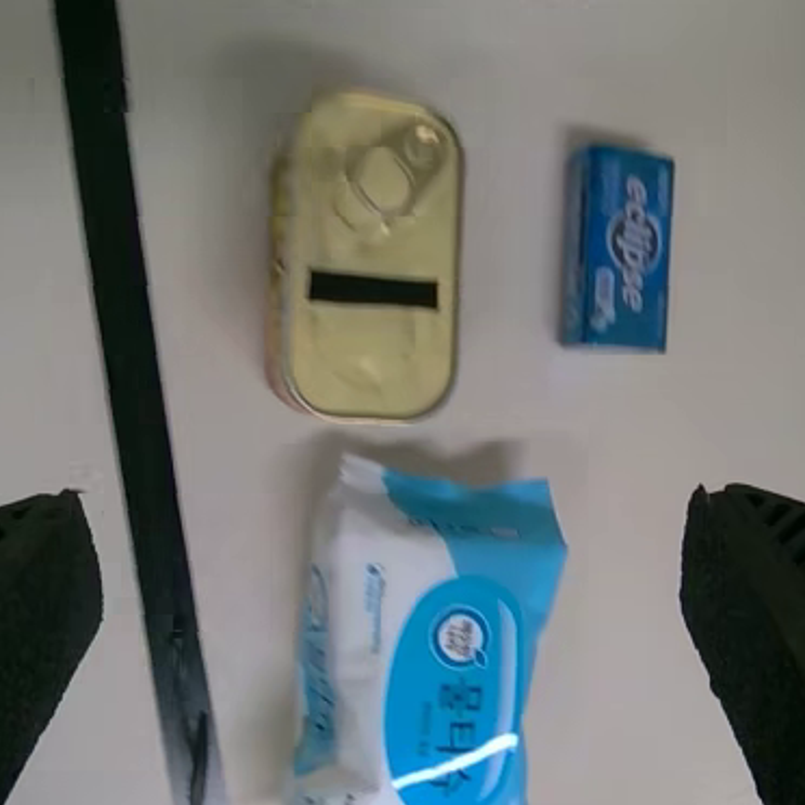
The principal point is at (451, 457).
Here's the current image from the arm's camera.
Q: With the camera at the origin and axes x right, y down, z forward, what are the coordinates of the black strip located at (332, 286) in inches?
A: (-1.5, -2.1, 10.6)
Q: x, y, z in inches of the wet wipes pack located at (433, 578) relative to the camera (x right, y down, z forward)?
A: (-0.2, 1.6, 11.1)
